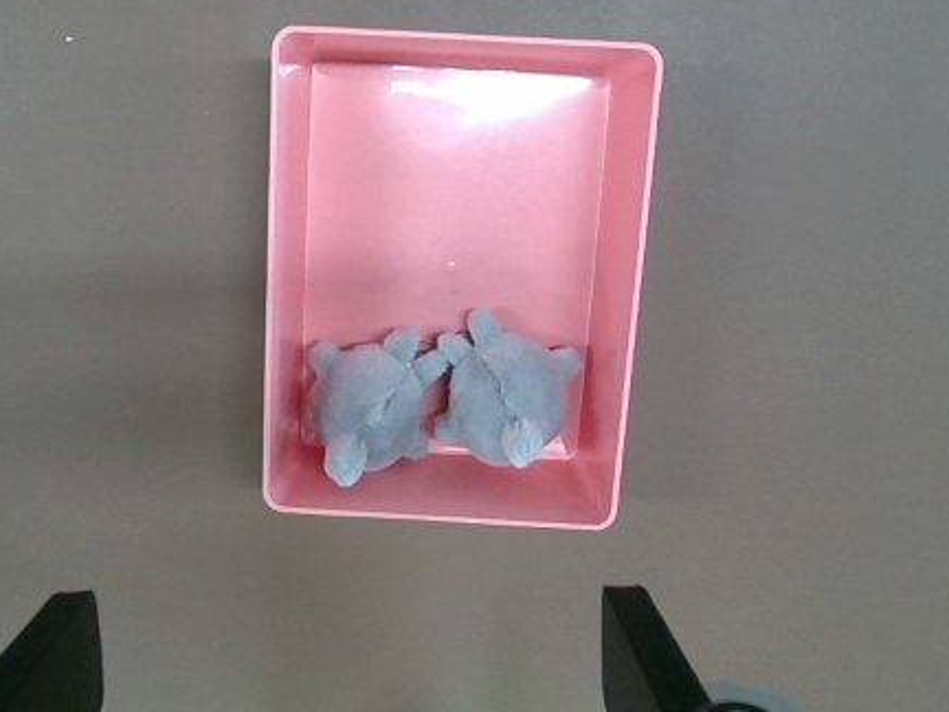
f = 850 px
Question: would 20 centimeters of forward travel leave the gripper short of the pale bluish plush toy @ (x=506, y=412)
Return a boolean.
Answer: True

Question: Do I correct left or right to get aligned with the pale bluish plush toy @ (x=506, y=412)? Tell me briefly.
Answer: Right!

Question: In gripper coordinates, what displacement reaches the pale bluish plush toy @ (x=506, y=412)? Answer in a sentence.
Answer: The gripper should go 8.4 centimeters to the right, 7.2 centimeters down and 42.2 centimeters forward.

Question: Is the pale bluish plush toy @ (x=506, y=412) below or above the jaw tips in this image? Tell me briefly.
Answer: The pale bluish plush toy @ (x=506, y=412) appears above the jaw tips in the image.

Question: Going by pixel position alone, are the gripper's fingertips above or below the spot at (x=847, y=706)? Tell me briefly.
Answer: The gripper's fingertips appear above the spot at (x=847, y=706) in the photo.

